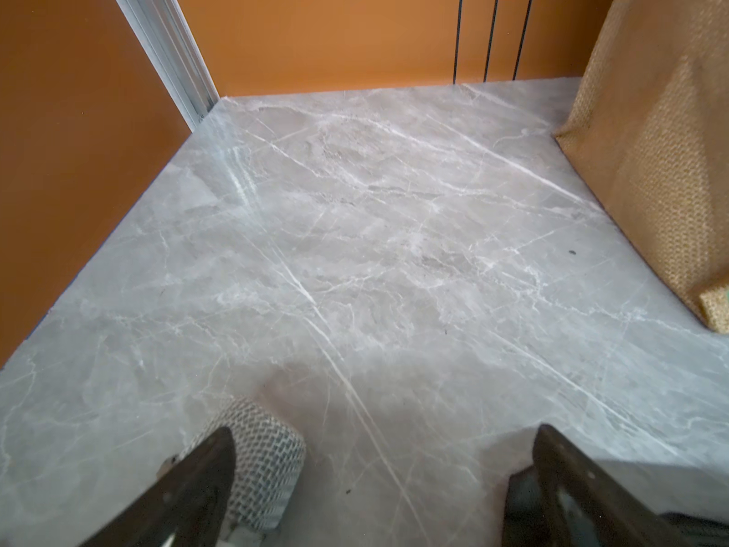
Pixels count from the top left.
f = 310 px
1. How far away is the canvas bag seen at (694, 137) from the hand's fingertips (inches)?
roughly 8.2 inches
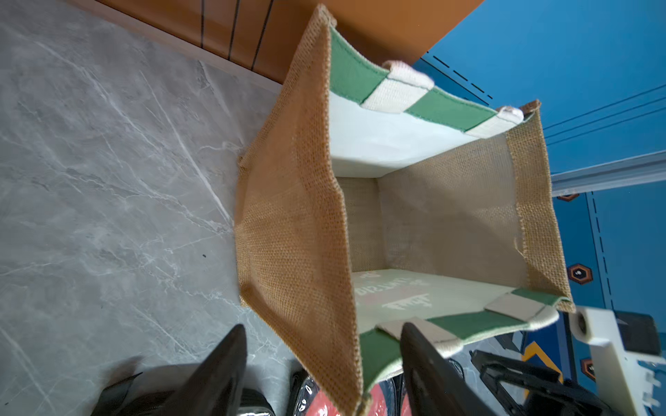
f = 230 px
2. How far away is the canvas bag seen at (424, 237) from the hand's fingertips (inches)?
roughly 10.9 inches
